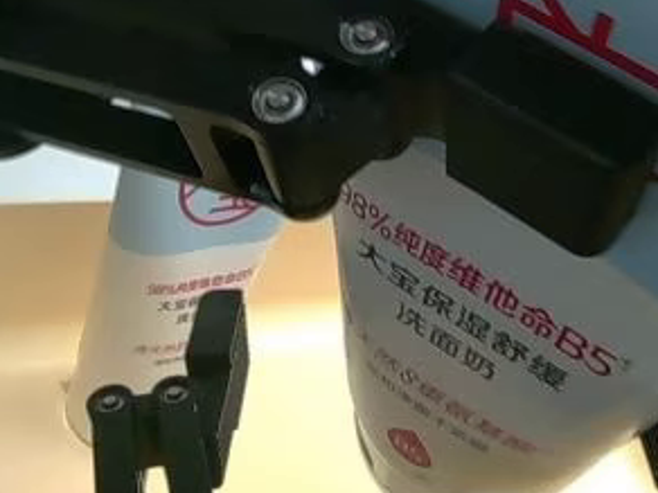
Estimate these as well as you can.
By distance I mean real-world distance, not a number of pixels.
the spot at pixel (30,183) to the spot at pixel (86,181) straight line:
3 cm.
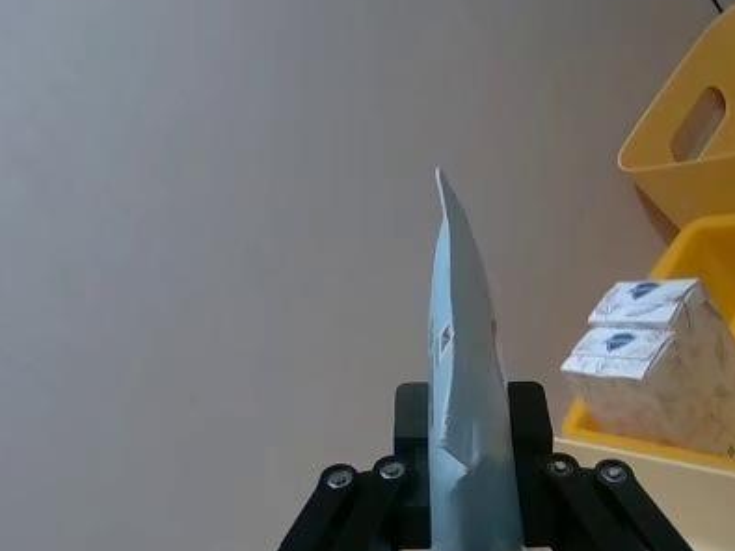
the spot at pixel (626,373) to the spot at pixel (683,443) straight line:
5 cm.
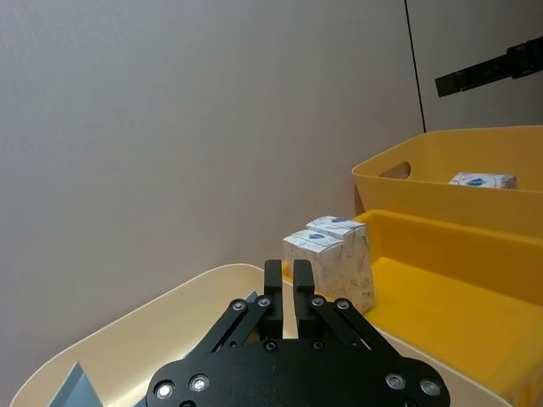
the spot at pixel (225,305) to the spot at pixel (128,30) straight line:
31 cm.
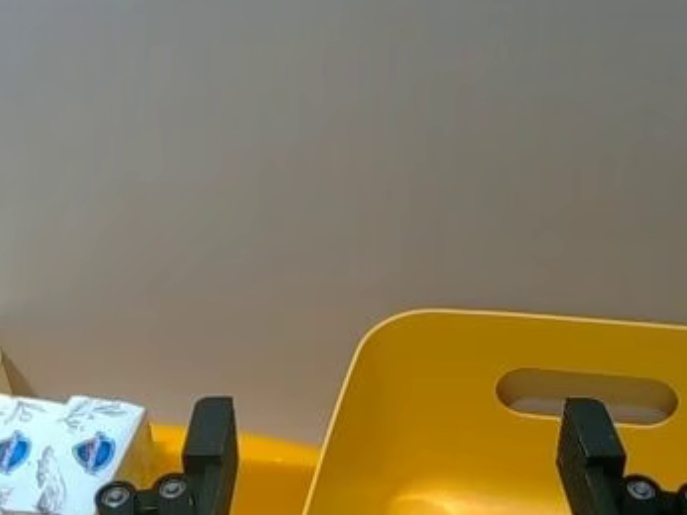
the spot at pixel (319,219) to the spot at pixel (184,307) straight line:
9 cm.
